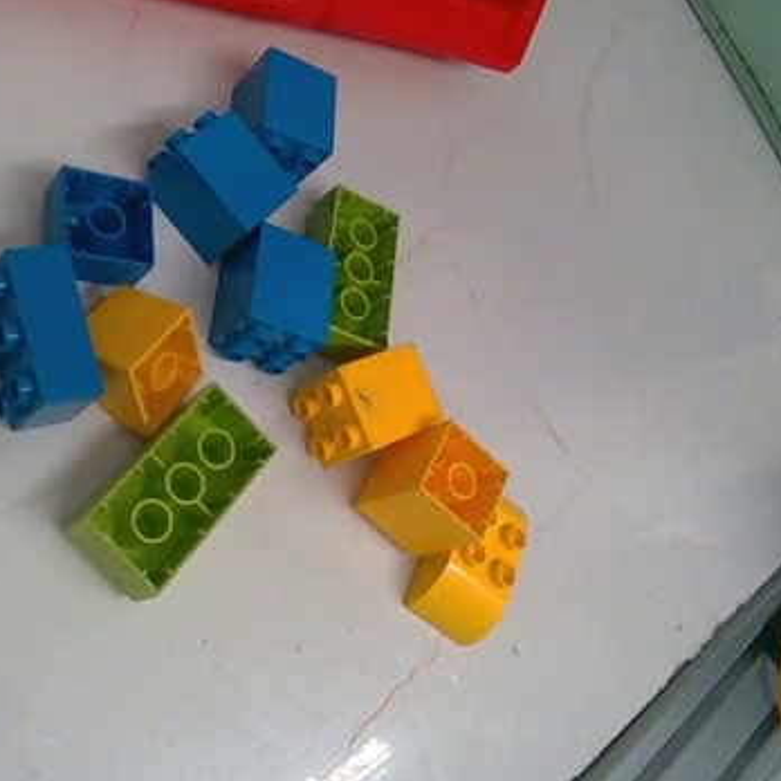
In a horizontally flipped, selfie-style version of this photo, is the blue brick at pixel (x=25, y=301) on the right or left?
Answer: Right
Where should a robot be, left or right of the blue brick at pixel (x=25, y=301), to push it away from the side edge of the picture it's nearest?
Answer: Left
